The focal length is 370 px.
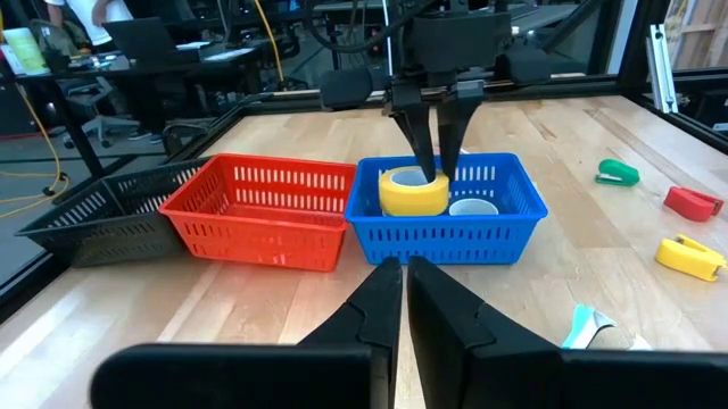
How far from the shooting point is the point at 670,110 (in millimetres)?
571

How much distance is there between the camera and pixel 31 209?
238.5 cm

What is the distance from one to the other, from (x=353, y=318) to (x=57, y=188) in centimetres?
340.1

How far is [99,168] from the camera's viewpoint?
8.927 ft

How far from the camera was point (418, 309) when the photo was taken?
3.41 inches

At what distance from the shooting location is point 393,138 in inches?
22.88

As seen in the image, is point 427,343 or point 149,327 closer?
point 427,343

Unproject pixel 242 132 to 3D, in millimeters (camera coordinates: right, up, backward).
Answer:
(-226, 138, -665)

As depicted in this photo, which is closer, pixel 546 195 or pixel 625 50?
pixel 546 195

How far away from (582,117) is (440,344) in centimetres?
63.8

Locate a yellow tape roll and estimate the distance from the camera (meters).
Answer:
(415,189), 0.325 meters

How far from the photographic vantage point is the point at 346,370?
0.115 ft

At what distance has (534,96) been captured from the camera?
689 mm

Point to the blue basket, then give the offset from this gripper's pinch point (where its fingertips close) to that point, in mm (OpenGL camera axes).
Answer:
(444,222), offset (48, 9, -172)

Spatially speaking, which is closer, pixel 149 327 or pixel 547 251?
pixel 149 327

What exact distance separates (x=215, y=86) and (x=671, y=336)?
2570mm

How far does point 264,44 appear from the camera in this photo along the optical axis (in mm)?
2351

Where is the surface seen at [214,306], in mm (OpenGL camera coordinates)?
(-125, -80, -299)

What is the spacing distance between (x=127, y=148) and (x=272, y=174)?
3510mm
